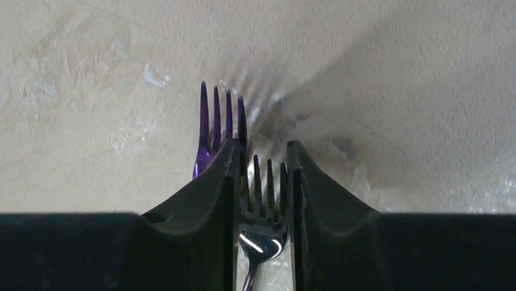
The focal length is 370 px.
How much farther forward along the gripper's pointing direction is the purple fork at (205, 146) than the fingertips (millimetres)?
9
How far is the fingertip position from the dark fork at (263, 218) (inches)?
1.2
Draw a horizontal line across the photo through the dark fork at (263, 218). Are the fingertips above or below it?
above
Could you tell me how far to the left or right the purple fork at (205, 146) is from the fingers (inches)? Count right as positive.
-1.1
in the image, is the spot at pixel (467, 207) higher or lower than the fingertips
lower
